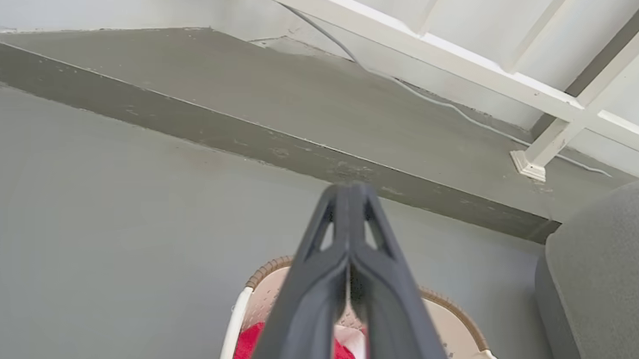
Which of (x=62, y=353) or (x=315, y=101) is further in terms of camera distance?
(x=315, y=101)

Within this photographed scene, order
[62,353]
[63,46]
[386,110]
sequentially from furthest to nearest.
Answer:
[386,110] → [63,46] → [62,353]

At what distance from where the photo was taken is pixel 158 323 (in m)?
0.483

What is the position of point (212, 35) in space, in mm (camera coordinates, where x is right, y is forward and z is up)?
(-202, 798, 273)

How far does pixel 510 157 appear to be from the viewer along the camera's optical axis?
92.0 cm

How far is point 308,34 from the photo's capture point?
3.055 feet

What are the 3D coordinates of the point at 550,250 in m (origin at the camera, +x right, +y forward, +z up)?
(0.374, 0.668, -0.114)

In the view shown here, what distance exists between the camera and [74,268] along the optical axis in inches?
19.26

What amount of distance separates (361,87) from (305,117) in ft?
0.672

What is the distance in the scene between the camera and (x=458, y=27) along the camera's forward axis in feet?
3.123

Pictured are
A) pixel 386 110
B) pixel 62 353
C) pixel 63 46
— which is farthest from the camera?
pixel 386 110

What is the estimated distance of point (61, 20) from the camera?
625mm

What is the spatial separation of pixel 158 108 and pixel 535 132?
86.3 cm

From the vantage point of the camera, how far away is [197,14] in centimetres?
77.8

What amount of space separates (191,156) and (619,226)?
631mm

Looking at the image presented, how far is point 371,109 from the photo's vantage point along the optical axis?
0.836 meters

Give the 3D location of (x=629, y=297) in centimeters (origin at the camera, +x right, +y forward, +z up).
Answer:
(39.0, 51.0, -14.9)

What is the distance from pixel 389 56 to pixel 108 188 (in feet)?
2.149

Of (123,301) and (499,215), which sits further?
(499,215)

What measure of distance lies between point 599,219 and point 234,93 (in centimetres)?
59.3

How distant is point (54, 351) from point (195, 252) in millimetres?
185

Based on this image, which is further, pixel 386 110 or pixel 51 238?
pixel 386 110

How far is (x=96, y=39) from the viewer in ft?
2.164
